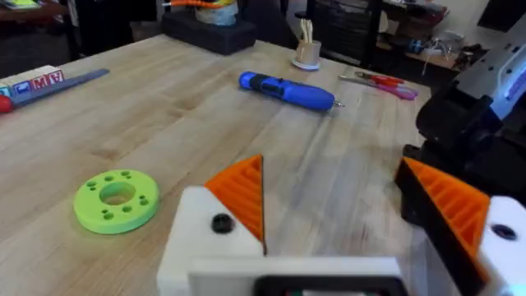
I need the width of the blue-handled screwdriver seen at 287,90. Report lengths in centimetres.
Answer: 4.5
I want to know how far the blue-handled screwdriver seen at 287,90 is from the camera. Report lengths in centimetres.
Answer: 61.2
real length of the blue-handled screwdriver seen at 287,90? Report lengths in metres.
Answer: 0.214
